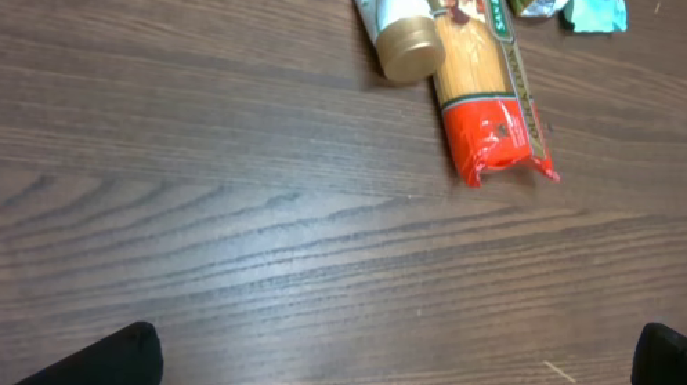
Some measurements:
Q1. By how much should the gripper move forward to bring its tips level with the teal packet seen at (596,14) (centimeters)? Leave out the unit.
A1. 39.9

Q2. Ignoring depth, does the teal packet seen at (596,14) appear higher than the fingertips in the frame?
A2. yes

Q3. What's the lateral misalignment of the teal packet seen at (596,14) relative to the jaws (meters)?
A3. 0.201 to the right

